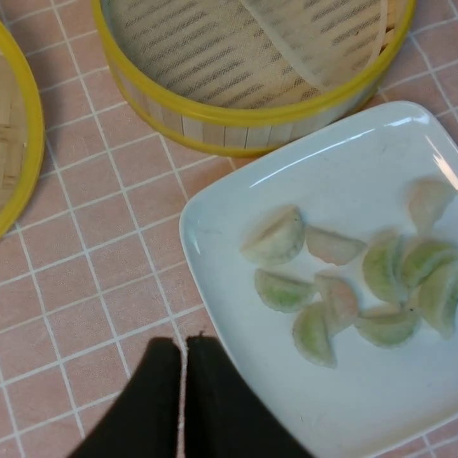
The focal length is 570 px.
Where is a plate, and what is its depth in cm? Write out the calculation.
Position in the image: (358, 408)
Edge pixels: (290, 144), (447, 420)
Size in the image = √((447 - 290)² + (420 - 144)²) = 318 px
Physical size ≈ 24.0 cm
Depth = focal length · physical size / size in the image = 570 · 24.0 / 318 = 43.0 cm
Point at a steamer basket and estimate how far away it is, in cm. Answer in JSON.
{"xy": [239, 132], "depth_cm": 45.3}
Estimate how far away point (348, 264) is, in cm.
45.3
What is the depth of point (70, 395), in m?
0.449
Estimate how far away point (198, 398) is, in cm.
9.1
